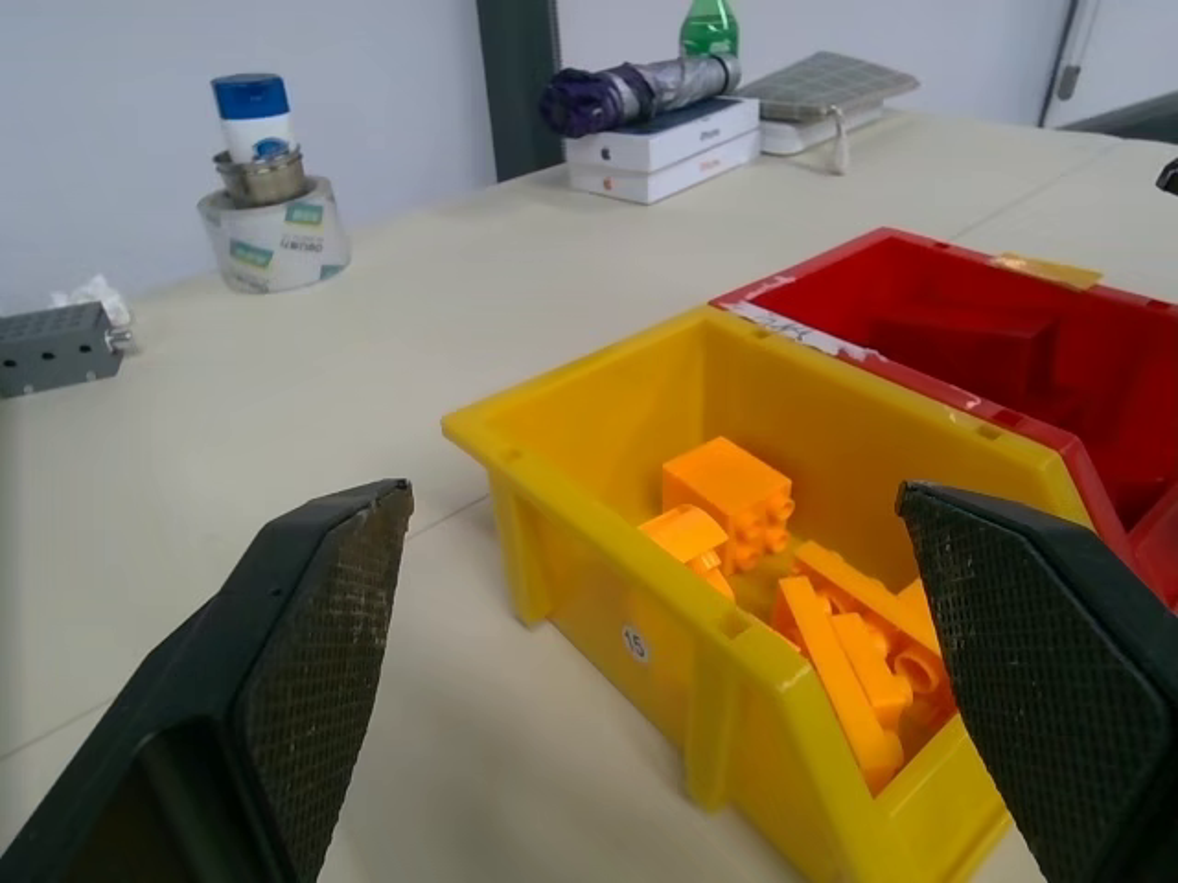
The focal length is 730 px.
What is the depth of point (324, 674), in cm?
7.1
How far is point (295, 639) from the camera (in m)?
0.065
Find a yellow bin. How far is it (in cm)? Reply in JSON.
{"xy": [770, 712], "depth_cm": 14.7}
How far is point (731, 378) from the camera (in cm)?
28.2
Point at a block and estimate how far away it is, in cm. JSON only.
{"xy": [718, 477], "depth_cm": 27.0}
